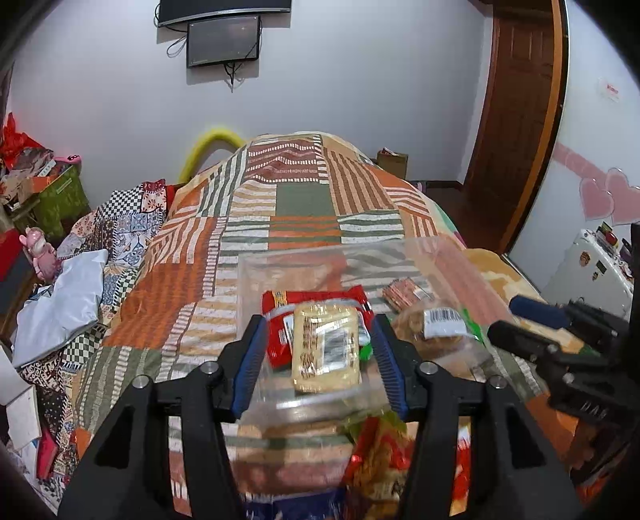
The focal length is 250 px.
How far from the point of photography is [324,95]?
50.51 inches

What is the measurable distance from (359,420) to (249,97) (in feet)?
4.962

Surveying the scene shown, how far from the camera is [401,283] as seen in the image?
0.957 ft

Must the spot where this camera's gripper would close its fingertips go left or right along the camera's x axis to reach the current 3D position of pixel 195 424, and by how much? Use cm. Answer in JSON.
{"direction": "left", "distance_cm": 3.3}

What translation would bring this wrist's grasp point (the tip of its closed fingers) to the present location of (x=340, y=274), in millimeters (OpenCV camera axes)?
(27, -13, 205)

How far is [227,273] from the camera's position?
0.340 meters

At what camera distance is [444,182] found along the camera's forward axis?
207.1 centimetres

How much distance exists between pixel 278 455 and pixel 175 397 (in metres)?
0.153

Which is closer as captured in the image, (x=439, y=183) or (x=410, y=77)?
(x=410, y=77)

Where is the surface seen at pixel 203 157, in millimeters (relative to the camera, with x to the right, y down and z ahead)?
(-701, -604, 1269)

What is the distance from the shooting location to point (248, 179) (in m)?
0.492

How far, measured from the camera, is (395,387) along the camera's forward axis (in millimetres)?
72

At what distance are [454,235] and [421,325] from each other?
0.401 metres

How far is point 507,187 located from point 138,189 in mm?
2382

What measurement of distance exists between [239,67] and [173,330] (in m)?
1.405

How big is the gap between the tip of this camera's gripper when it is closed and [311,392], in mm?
86

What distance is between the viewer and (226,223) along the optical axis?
402mm

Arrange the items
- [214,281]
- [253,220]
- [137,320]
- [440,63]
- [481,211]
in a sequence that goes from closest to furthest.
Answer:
1. [137,320]
2. [214,281]
3. [253,220]
4. [440,63]
5. [481,211]

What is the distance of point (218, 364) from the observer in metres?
0.074

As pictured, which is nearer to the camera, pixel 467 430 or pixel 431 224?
pixel 467 430

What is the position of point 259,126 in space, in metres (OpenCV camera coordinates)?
(-0.368, -0.791, 1.293)

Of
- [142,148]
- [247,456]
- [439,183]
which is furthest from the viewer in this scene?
[439,183]

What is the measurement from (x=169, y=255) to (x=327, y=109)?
1402 millimetres

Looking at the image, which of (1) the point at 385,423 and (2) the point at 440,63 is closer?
(1) the point at 385,423

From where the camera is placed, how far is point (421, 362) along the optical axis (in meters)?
0.077

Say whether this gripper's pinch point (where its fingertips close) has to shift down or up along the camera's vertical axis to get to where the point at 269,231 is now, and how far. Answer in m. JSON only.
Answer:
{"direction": "up", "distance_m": 0.078}

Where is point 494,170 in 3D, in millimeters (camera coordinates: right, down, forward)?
(1494, -753, 1632)
